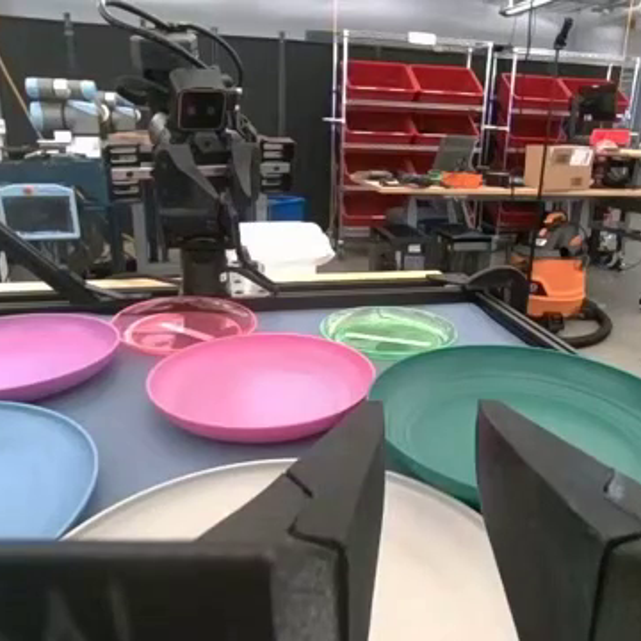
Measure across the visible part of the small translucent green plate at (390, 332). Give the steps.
Physical span ~ 15.0 cm
Edge pixels: (323, 333), (456, 333)
Span in the image = 456 - 323 = 133 px
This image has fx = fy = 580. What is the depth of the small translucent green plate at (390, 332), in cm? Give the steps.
Depth = focal length * physical span / span in the image = 580 * 15.0 / 133 = 65.4 cm
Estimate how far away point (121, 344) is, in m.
0.61
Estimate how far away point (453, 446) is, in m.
0.45
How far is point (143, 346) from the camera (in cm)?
58.6
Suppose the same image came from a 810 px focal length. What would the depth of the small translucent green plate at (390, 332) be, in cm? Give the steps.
Depth = focal length * physical span / span in the image = 810 * 15.0 / 133 = 91.4 cm
